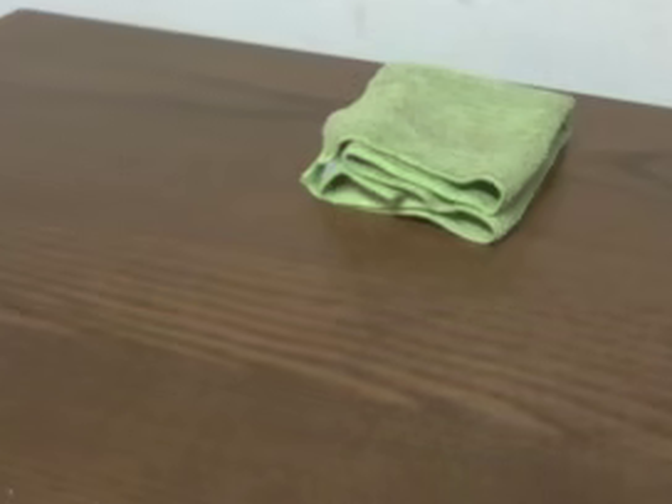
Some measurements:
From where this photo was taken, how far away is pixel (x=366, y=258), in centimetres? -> Measured from the camera, pixel (x=366, y=258) is 42.7 cm away.
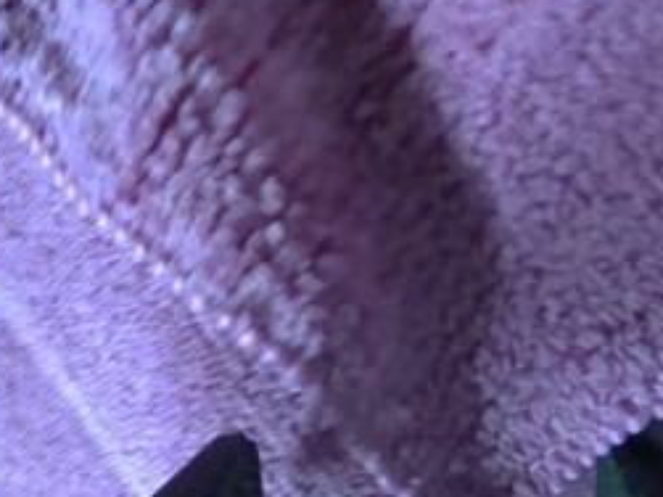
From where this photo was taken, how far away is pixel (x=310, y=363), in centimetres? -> Measured from the camera, pixel (x=310, y=363) is 8.9 cm away.
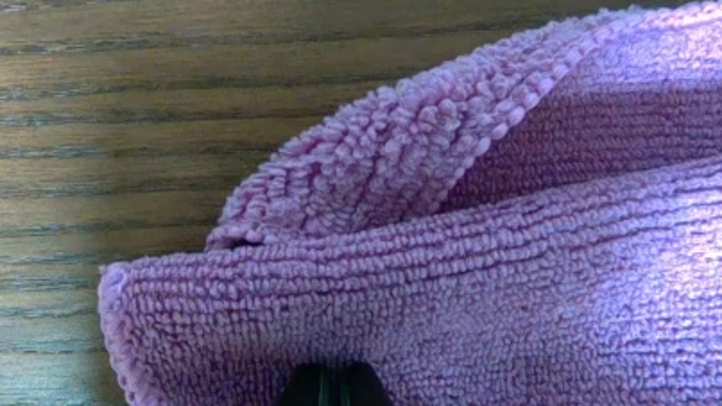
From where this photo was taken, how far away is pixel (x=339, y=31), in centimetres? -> Measured from the camera, pixel (x=339, y=31) is 9.6 cm away.
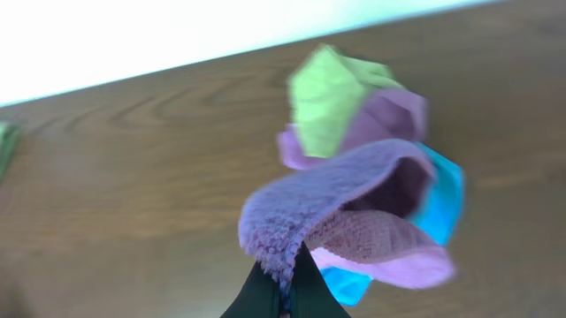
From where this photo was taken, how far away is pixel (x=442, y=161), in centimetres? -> Measured from the camera, pixel (x=442, y=161) is 41.4 cm away.
